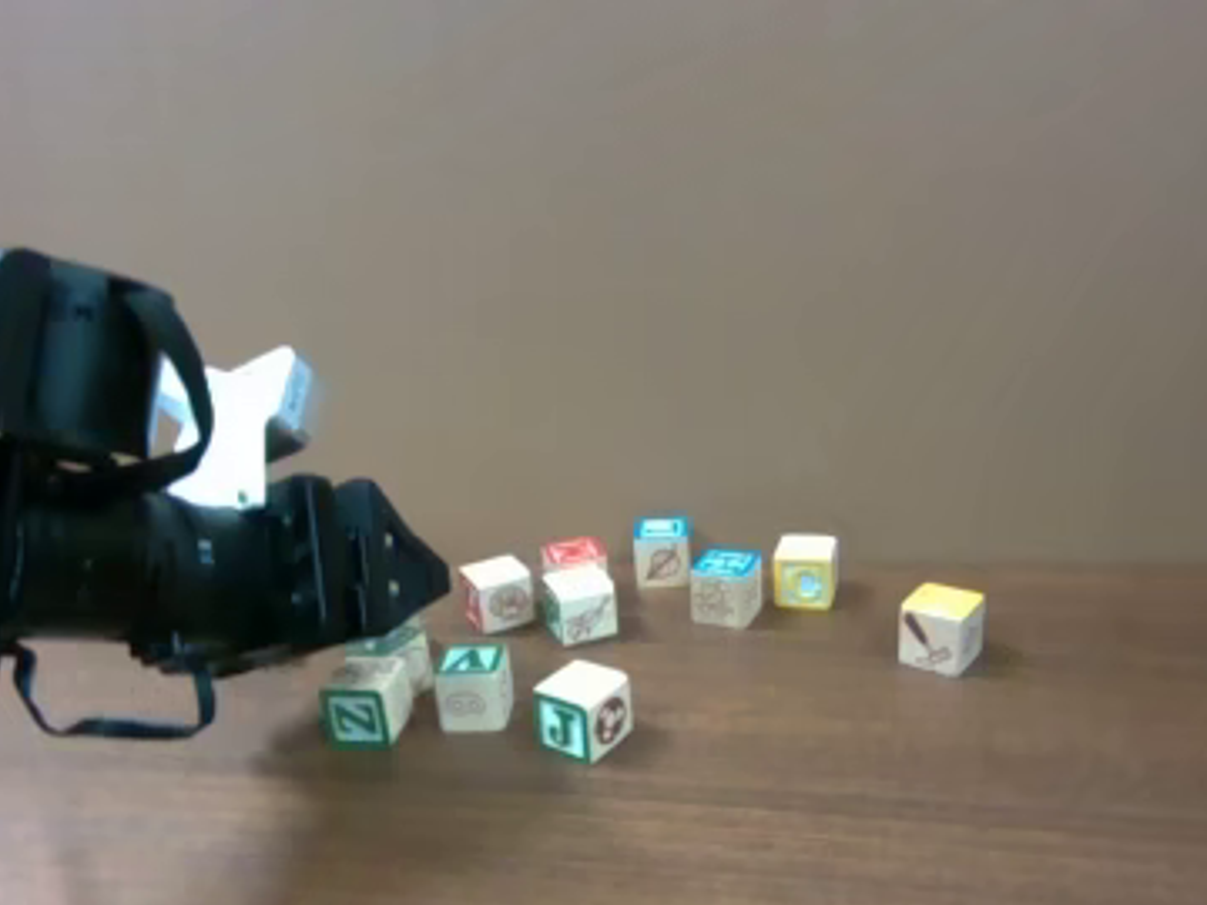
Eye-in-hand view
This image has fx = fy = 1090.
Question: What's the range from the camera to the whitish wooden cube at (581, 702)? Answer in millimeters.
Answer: ~455 millimeters

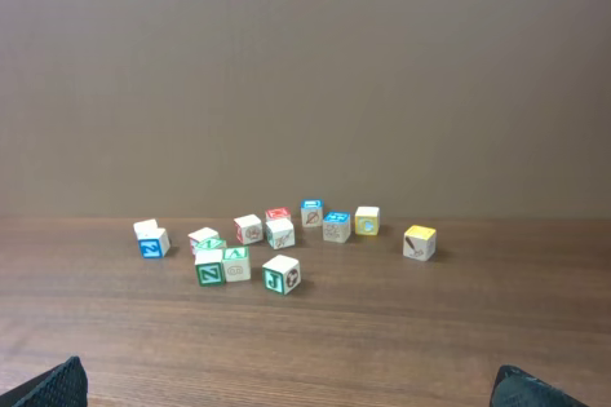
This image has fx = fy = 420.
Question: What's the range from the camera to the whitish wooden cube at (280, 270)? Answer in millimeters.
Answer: ~455 millimeters

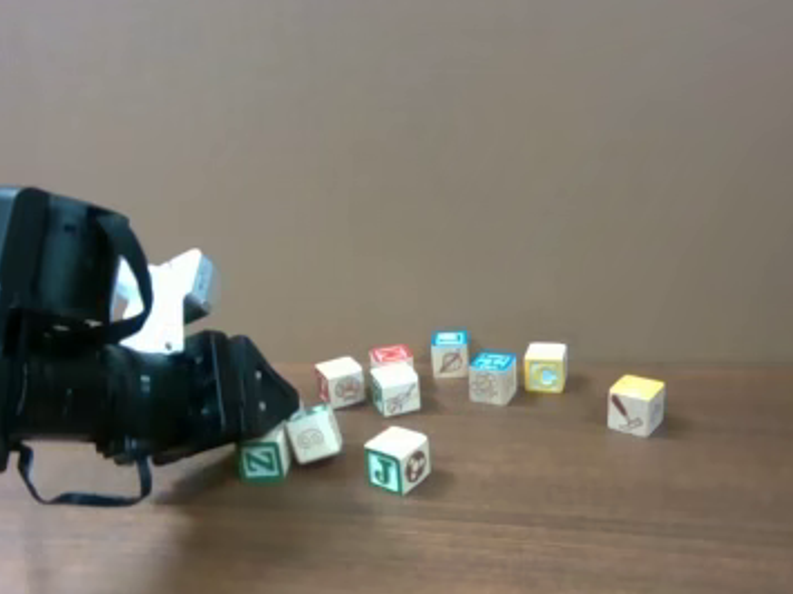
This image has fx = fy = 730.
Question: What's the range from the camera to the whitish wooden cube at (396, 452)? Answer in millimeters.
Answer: ~457 millimeters

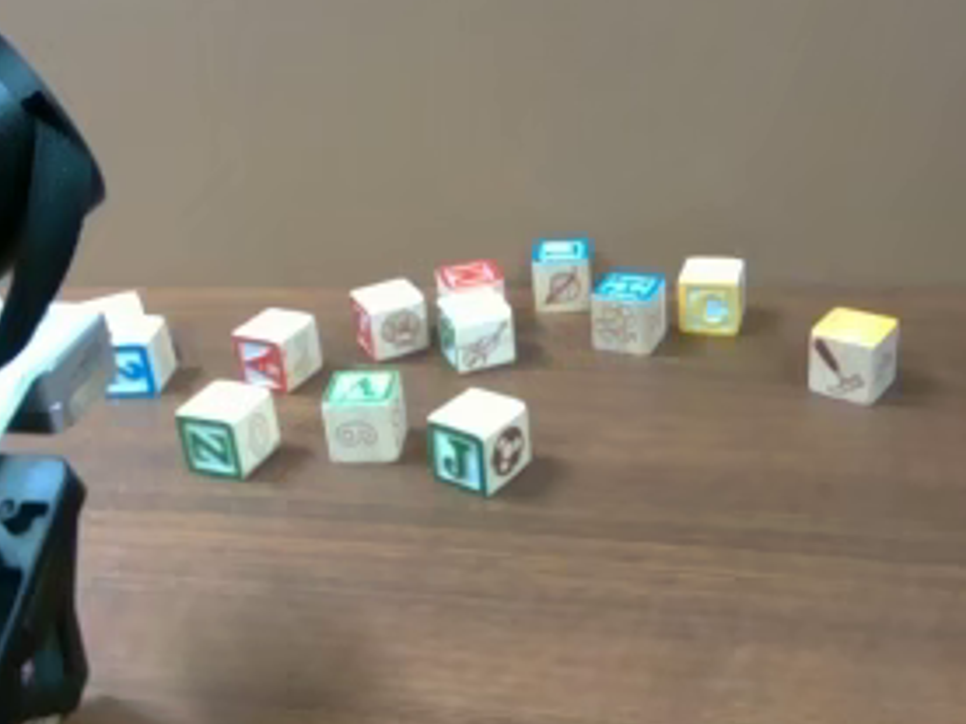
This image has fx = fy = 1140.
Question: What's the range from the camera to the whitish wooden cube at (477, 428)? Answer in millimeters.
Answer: ~456 millimeters

